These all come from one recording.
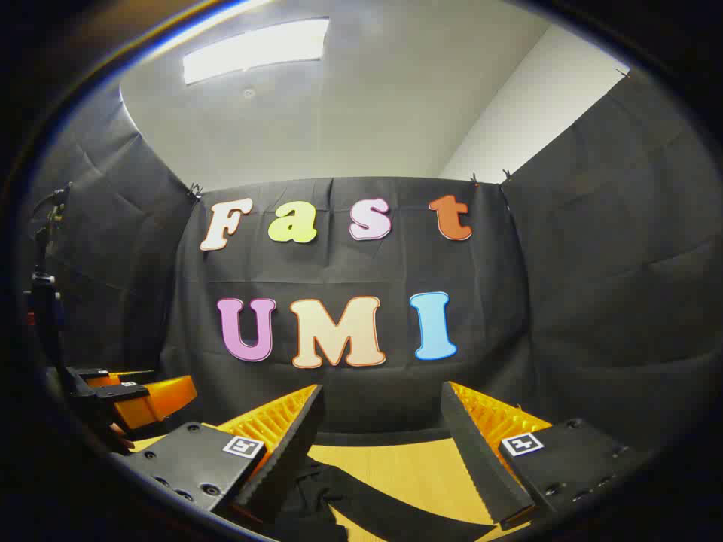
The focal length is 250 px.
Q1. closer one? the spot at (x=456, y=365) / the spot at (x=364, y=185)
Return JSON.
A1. {"estimate": "spot at (x=456, y=365)"}

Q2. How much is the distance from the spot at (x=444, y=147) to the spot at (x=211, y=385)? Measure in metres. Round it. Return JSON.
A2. {"estimate_m": 3.28}

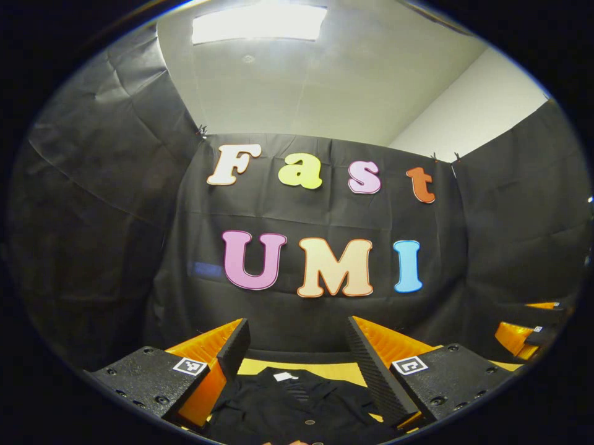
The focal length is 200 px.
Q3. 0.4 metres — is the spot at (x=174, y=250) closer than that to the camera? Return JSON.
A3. {"estimate": false}

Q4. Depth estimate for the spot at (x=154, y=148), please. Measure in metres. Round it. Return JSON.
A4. {"estimate_m": 0.65}

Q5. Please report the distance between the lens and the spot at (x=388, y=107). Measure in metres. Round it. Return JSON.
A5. {"estimate_m": 1.58}

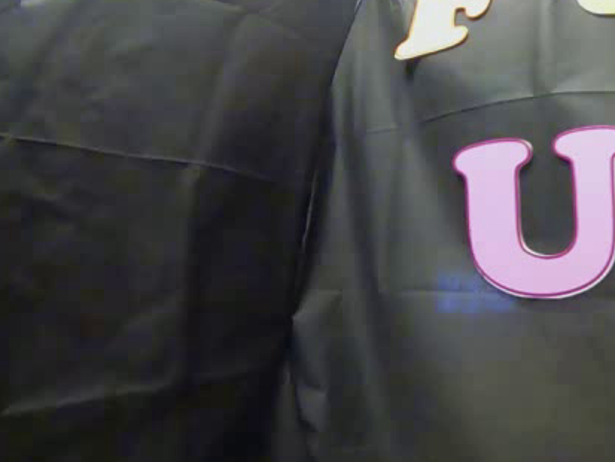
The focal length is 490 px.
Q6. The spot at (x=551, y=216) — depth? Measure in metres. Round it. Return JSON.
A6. {"estimate_m": 0.72}

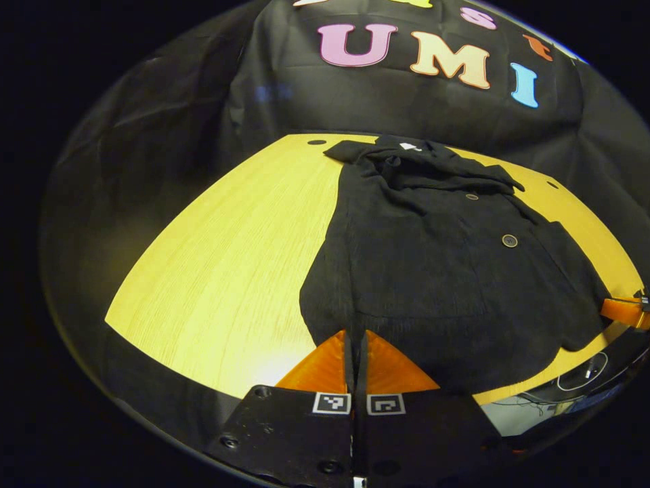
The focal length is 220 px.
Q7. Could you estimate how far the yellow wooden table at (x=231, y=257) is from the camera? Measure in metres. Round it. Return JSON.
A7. {"estimate_m": 0.20}

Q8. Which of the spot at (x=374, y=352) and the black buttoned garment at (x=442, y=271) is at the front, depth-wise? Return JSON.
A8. {"estimate": "spot at (x=374, y=352)"}

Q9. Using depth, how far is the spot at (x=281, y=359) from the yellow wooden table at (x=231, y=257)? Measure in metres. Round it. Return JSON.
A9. {"estimate_m": 0.12}

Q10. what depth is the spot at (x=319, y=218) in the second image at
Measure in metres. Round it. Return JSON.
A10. {"estimate_m": 0.90}

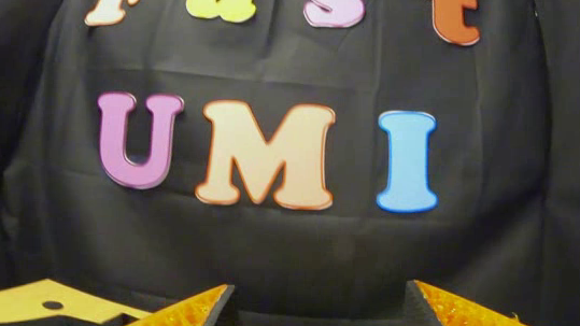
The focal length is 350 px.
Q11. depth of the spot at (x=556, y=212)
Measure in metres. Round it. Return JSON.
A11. {"estimate_m": 0.84}

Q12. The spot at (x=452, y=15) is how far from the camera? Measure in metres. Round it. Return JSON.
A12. {"estimate_m": 1.05}

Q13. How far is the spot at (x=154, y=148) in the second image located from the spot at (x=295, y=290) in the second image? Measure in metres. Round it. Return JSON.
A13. {"estimate_m": 0.96}

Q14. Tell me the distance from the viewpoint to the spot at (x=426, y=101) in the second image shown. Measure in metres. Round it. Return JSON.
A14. {"estimate_m": 1.28}

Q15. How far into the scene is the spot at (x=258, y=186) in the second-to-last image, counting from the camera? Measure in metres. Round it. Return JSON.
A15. {"estimate_m": 0.32}

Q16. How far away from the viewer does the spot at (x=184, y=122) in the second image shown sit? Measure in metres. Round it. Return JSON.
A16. {"estimate_m": 0.82}

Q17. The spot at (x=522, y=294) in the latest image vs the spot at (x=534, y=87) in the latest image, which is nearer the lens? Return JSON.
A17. {"estimate": "spot at (x=522, y=294) in the latest image"}

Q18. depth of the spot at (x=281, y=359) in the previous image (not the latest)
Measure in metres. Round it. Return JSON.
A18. {"estimate_m": 0.13}

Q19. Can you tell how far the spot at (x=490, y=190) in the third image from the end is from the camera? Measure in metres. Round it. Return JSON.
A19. {"estimate_m": 0.82}

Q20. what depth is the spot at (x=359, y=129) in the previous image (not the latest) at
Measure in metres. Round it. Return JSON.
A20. {"estimate_m": 0.72}

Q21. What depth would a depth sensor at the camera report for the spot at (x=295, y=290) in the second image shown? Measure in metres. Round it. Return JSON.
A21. {"estimate_m": 0.78}

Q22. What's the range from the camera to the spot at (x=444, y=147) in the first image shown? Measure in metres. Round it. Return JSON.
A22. {"estimate_m": 2.55}

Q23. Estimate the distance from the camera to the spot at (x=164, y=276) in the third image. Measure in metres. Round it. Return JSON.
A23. {"estimate_m": 0.91}

